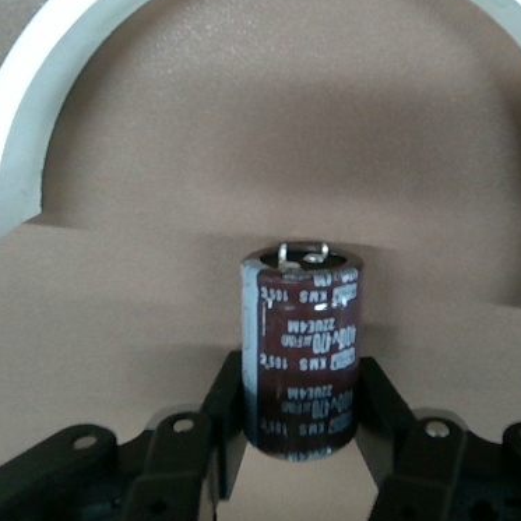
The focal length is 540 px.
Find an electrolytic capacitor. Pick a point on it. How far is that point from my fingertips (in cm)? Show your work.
Where the fingertips would meet: at (304, 402), depth ≈ 16.4 cm
Electrolytic capacitor: at (302, 351), depth ≈ 12.2 cm
Ahead = object depth - fingertip depth = 12.2 - 16.4 = -4.2 cm
Right of the fingertips ≈ 0.2 cm
Down from the fingertips ≈ -2.8 cm
Total distance = √(ahead² + right² + down²) = √((-4.2)² + 0.2² + (-2.8)²) = 5.1 cm
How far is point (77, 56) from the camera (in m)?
0.132
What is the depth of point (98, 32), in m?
0.131
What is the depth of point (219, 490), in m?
0.125
